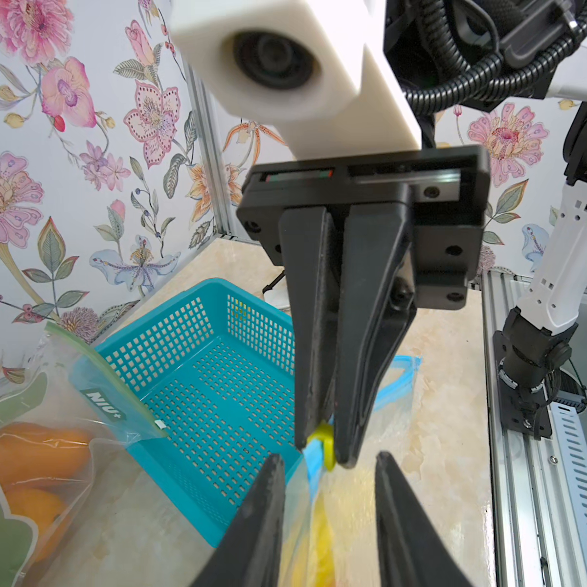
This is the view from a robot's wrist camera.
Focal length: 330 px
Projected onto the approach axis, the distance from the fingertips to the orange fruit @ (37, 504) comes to 0.143 meters.
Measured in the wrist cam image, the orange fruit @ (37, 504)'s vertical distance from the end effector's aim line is 0.251 meters down.
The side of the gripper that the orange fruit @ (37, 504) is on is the left.
